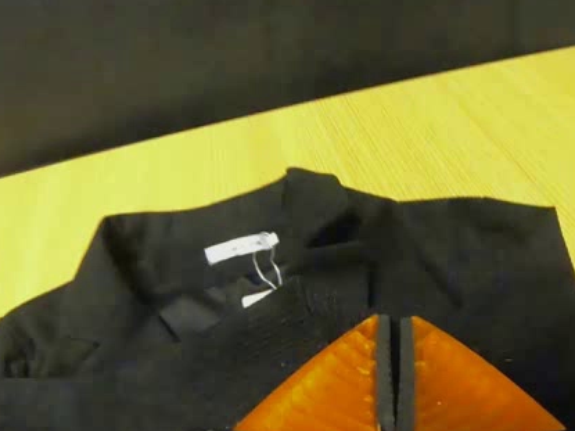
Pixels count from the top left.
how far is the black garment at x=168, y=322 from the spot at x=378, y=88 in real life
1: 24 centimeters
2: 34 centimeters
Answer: 2
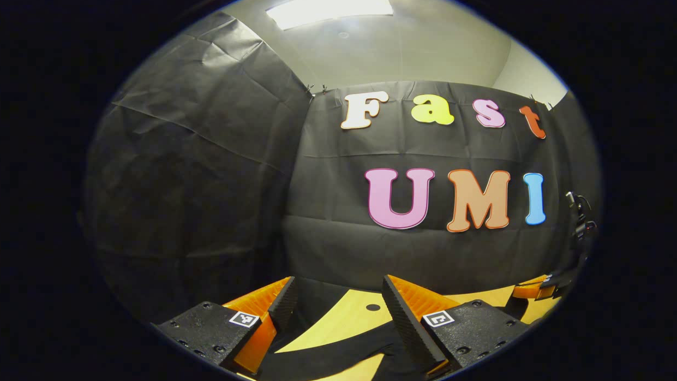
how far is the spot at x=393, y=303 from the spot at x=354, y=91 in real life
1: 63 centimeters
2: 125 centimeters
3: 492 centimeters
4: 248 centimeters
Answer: 2
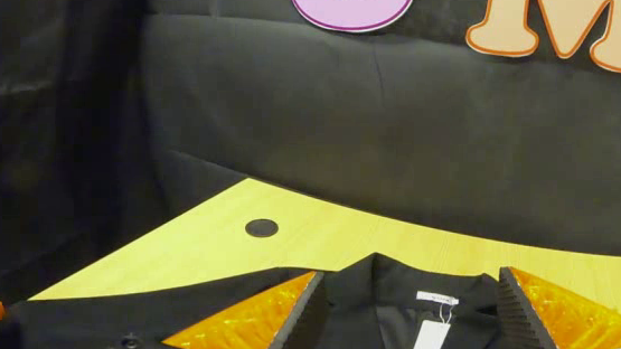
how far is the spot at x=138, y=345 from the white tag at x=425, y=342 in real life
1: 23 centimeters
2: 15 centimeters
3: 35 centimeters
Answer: 3
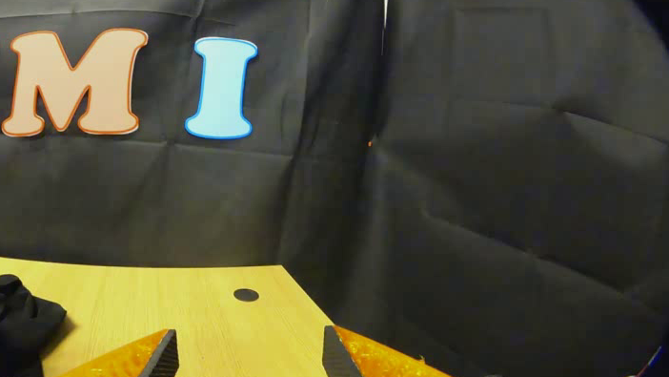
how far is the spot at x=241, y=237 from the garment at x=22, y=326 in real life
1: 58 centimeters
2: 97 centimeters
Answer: 1
